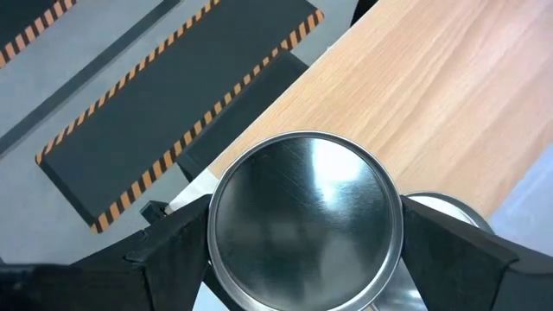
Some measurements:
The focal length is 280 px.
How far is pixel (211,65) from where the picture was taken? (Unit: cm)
It's about 132.5 centimeters away.

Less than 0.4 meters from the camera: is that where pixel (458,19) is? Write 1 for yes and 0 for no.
1

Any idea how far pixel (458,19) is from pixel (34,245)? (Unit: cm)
Close to 157.0 centimeters.

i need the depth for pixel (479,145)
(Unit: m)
Somewhere near 0.230 meters.

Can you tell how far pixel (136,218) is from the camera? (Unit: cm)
115.7 centimeters from the camera.

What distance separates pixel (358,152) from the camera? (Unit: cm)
10.1 centimeters.

